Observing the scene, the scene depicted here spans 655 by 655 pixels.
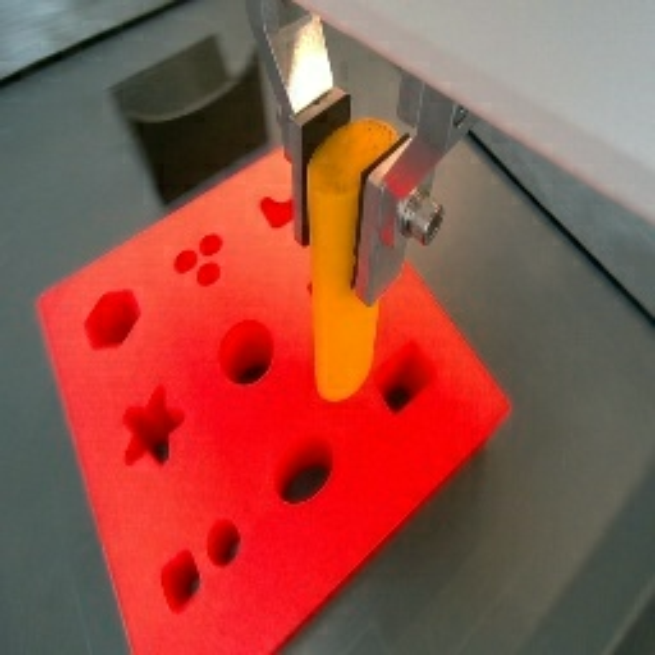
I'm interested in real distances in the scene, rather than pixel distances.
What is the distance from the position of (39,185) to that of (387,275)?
40.2 cm

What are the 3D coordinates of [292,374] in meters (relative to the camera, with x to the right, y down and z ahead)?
(-0.017, 0.021, 0.253)

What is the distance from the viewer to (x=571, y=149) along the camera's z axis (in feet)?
0.202

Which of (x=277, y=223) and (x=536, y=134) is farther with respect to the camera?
(x=277, y=223)

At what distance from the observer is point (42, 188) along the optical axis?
1.270ft

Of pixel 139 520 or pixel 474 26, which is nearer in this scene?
pixel 474 26

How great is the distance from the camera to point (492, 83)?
0.065m

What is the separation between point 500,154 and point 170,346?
0.329m

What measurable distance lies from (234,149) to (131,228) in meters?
0.111

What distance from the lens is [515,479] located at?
0.900 feet

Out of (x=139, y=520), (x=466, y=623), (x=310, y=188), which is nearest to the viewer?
(x=310, y=188)

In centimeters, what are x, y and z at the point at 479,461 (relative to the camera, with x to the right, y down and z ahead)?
(11.2, 6.9, 27.9)

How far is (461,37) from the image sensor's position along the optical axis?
0.215 feet

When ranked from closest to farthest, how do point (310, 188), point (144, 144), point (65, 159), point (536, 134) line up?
1. point (536, 134)
2. point (310, 188)
3. point (144, 144)
4. point (65, 159)

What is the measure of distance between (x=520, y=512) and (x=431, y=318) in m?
0.115

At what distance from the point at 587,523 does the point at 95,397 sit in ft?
1.060

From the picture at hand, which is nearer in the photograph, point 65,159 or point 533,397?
point 533,397

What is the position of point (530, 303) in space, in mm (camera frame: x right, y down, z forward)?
(174, -17, 328)

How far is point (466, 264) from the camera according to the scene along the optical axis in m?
0.344

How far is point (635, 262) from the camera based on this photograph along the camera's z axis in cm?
32.3

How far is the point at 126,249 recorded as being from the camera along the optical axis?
29.2 cm

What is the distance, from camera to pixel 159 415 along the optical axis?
0.259m

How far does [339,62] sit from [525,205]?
0.777 feet
